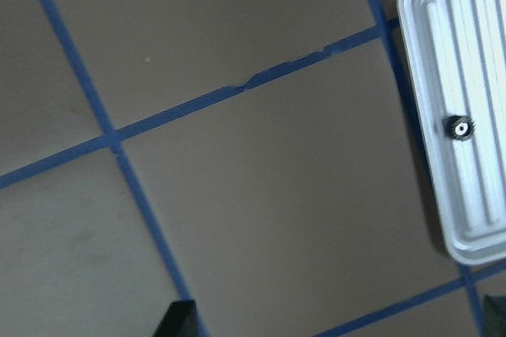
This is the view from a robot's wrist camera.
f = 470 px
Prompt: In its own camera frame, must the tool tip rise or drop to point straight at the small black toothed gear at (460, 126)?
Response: up

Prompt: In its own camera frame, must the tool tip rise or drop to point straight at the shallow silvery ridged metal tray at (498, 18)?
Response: up

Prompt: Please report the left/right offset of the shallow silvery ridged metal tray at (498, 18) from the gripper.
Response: 15.0 cm to the right

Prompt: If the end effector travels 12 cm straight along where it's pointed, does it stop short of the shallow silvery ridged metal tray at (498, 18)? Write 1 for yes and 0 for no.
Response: 1

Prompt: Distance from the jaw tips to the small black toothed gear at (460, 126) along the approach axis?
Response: 24.4 cm

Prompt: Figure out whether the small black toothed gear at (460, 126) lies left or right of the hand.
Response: right

